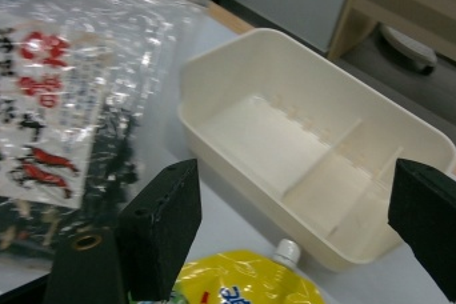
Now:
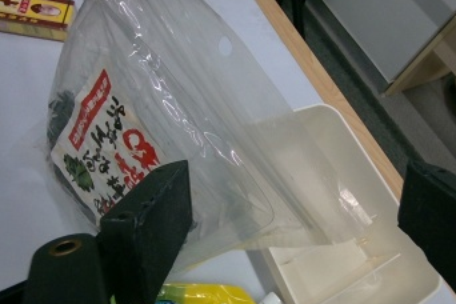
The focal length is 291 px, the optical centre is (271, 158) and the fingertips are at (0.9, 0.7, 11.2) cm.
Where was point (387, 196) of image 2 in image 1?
[371, 98]
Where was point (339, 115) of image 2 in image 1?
[284, 35]
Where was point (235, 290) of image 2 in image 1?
[239, 253]
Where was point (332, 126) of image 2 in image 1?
[280, 47]
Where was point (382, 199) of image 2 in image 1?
[364, 103]
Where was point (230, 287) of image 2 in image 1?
[231, 252]
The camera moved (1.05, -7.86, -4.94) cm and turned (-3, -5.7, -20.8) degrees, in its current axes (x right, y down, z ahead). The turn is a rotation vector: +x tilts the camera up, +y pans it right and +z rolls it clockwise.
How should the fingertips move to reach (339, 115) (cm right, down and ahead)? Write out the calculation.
Same point in image 1: (284, 35)
Lens distortion: small
Corrected for the turn = (284, 35) rotated by (3, 5.7, 20.8) degrees = (361, 33)
Disparity in y = 33 - 115 = -82 px
Pixels from centre = 33 - 158 = -125 px
Depth = (focal length · move down - pixels from centre · move ahead) / disparity = (291 · (-7.86) - (-125) · (-4.94)) / (-82) = (-2287.26 - 617.5) / (-82) = -2904.76 / (-82) = 35.4 cm
Right of the camera = (x - centre x) · depth / focal length = (339 - 271) · 35.4 / 291 = 8.3 cm
Down from the camera = (y - centre y) · depth / focal length = (115 - 158) · 35.4 / 291 = -5.2 cm
Offset = (right, down, depth) - fingertips = (8.3, -5.2, 35.4) - (0.9, 0.7, 11.2) = (7.4, -5.9, 24.2) cm
Between the fingers? no
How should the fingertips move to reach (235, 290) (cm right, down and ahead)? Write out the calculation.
Same point in image 1: (239, 253)
Lens distortion: small
Corrected for the turn = (239, 253) rotated by (3, 5.7, 20.8) degrees = (240, 224)
Disparity in y = 224 - 290 = -66 px
Pixels from centre = 224 - 158 = 66 px
Depth = (focal length · move down - pixels from centre · move ahead) / disparity = (291 · (-7.86) - 66 · (-4.94)) / (-66) = (-2287.26 - (-326.04)) / (-66) = -1961.22 / (-66) = 29.7 cm
Right of the camera = (x - centre x) · depth / focal length = (235 - 271) · 29.7 / 291 = -3.7 cm
Down from the camera = (y - centre y) · depth / focal length = (290 - 158) · 29.7 / 291 = 13.5 cm
Offset = (right, down, depth) - fingertips = (-3.7, 13.5, 29.7) - (0.9, 0.7, 11.2) = (-4.6, 12.8, 18.5) cm
Between the fingers? no
